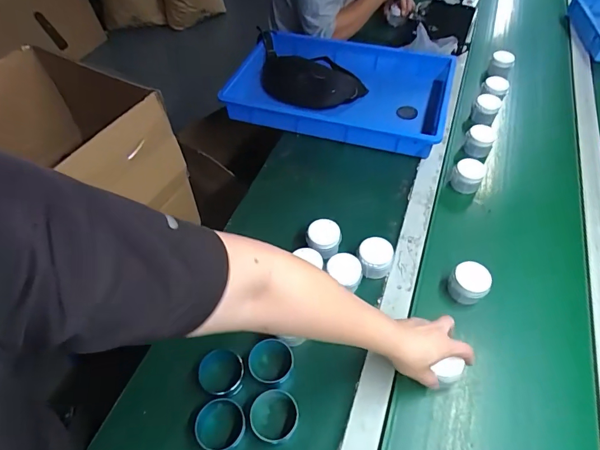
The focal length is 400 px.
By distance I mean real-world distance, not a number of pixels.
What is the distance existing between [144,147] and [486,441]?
0.83 metres

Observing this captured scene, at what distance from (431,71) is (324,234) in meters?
0.65

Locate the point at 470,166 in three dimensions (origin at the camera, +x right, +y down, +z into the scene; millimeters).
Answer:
(372, -128, 872)

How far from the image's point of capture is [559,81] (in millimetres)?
1180

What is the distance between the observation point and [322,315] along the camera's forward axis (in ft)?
1.32

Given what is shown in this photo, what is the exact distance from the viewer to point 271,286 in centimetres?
37.0

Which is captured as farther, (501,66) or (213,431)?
(501,66)

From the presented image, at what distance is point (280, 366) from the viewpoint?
2.156 ft

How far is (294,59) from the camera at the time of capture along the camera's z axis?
1118 mm

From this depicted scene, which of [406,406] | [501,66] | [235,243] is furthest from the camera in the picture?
[501,66]

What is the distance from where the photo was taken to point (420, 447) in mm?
585

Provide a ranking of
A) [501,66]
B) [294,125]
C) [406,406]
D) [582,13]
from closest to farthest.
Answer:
[406,406] < [294,125] < [501,66] < [582,13]

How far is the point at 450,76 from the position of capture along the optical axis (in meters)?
1.04

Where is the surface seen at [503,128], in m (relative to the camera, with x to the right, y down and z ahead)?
(0.516, -0.245, 1.015)

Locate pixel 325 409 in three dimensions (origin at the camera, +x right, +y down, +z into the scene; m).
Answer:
(0.039, 0.283, 0.614)

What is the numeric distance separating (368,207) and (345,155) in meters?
0.17

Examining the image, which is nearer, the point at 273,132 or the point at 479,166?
the point at 479,166

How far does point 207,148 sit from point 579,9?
4.302 feet

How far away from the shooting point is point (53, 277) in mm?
209

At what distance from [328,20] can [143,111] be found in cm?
68.7

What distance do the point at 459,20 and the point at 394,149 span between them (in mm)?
493

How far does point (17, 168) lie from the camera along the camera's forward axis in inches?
8.28

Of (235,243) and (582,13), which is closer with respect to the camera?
(235,243)
